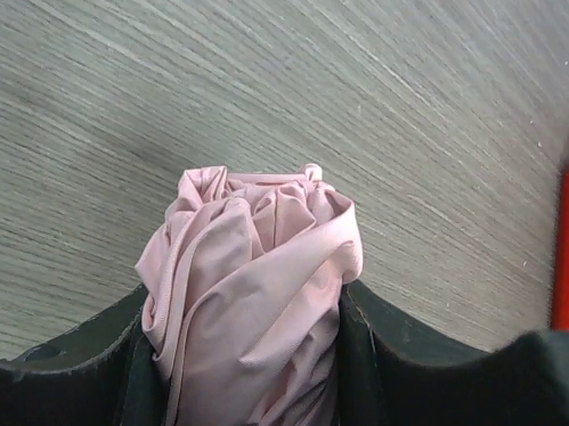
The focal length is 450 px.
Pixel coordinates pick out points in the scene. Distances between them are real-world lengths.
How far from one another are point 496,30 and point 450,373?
0.972ft

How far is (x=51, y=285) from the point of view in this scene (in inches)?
6.59

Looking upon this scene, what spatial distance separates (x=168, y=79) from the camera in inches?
7.09

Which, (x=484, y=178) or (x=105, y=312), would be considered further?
(x=484, y=178)

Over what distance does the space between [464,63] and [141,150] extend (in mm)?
204

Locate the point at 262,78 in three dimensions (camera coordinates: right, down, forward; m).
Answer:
(-0.010, -0.061, 0.203)

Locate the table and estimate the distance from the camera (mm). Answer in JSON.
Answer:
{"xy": [71, 114], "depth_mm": 162}

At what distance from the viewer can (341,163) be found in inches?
9.29

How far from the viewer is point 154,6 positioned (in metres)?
0.173

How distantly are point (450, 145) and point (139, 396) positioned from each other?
0.248 metres

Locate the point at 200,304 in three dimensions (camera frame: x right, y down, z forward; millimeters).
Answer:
(-19, 20, 99)

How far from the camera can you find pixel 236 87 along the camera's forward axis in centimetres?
19.7

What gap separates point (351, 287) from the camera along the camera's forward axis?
11.7 cm

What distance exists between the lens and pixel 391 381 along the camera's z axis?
0.072 meters

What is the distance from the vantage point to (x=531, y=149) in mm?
330

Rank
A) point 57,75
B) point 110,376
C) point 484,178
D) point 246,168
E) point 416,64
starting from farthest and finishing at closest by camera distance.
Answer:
point 484,178 > point 416,64 > point 246,168 > point 57,75 > point 110,376

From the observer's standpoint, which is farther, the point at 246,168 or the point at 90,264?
the point at 246,168

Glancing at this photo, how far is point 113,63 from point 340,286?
121 millimetres
